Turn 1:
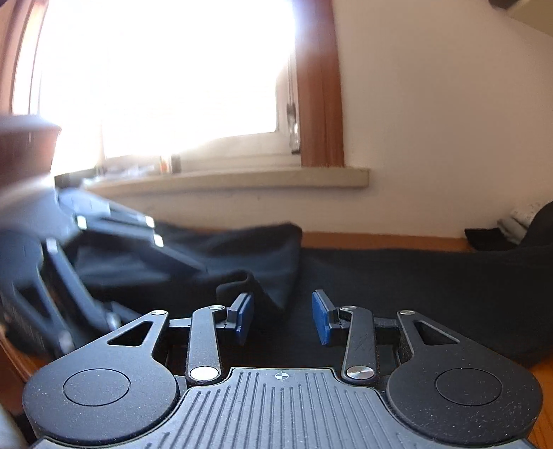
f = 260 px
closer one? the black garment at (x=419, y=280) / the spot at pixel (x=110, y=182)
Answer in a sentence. Pretty sure it's the black garment at (x=419, y=280).
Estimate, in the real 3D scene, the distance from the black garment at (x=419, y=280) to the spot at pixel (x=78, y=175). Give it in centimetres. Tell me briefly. 87.6cm
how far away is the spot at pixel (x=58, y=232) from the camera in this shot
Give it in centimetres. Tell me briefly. Approximately 12.7cm.
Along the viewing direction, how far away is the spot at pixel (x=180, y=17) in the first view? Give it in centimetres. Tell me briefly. Approximately 56.1cm.
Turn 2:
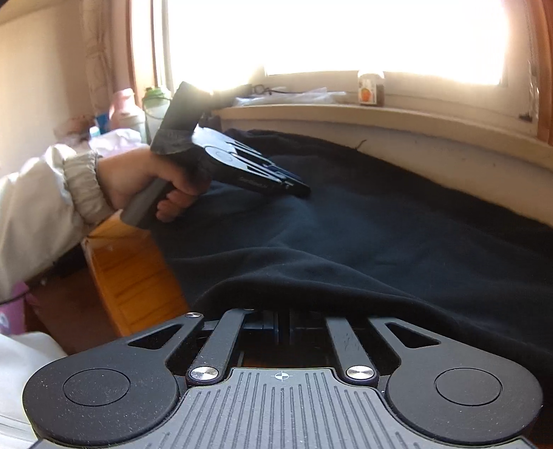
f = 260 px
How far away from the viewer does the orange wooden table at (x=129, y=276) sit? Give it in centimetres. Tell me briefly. Roughly 23.9cm from the viewpoint.
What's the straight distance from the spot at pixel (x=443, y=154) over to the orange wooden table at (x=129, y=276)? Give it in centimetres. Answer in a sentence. That's roughly 45.4cm.
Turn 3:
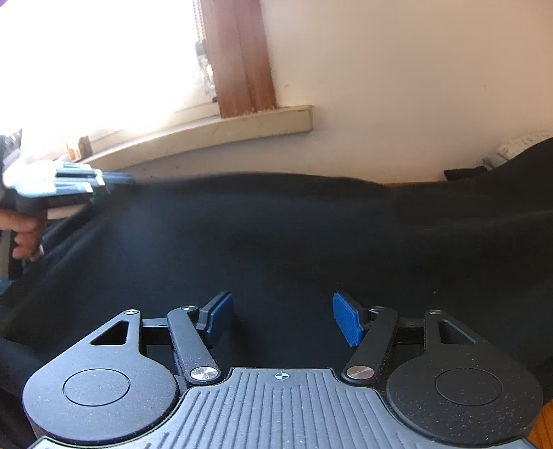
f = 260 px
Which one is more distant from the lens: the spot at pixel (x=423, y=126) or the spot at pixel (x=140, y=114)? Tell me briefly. the spot at pixel (x=140, y=114)
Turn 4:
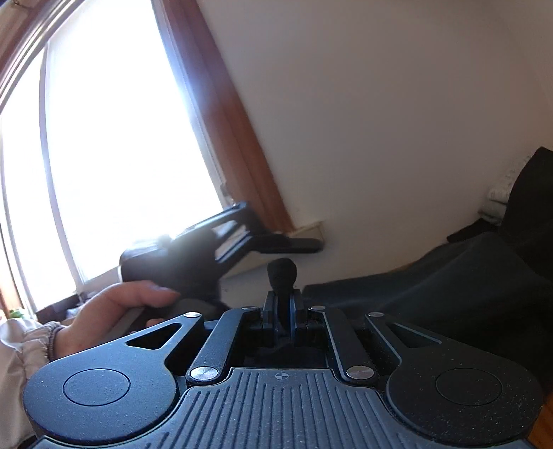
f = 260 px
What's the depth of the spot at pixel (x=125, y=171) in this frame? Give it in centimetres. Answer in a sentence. It's 67.7cm away.
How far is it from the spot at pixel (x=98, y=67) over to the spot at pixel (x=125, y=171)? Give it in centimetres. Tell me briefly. approx 43.7cm
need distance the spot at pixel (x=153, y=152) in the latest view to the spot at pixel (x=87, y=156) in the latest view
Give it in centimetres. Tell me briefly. Somewhere around 28.3cm.
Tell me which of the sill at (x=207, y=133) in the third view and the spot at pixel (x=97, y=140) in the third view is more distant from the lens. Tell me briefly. Farther: the spot at pixel (x=97, y=140) in the third view
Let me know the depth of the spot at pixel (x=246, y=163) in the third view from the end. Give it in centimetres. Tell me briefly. 26.4cm, roughly.
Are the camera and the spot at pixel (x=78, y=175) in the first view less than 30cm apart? No
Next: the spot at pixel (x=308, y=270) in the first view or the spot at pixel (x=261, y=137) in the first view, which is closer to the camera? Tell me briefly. Closer: the spot at pixel (x=308, y=270) in the first view
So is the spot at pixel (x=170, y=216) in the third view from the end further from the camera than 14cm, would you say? Yes
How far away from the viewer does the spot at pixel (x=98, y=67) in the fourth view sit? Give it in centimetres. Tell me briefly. About 64.8cm.
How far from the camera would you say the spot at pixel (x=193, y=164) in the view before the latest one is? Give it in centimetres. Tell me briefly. Around 36.5cm.
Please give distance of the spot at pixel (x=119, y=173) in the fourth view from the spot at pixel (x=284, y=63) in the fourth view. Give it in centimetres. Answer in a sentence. I get 55.2cm.
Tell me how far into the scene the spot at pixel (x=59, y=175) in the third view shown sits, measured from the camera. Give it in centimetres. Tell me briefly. Somewhere near 25.0cm.
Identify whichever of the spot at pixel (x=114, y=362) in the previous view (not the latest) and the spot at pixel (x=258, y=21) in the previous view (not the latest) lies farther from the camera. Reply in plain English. Probably the spot at pixel (x=258, y=21) in the previous view (not the latest).
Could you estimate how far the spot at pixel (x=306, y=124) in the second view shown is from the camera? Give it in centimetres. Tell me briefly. Around 48.9cm.
